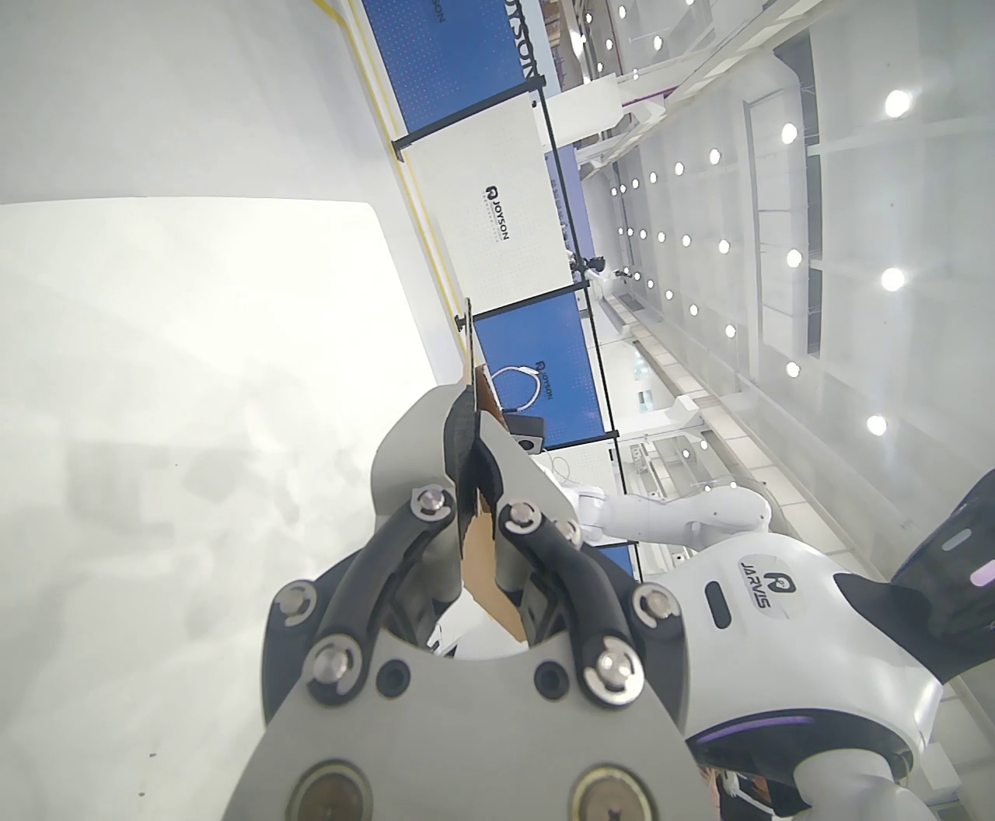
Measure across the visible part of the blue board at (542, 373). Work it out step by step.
Actual size ≈ 139.9 cm
Opposite edges: (523, 306), (562, 443)
Size in the image = √((562 − 523)² + (443 − 306)²) = 142 px
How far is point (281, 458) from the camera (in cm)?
39.9
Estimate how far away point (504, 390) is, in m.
3.638
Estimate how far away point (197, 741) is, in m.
0.253
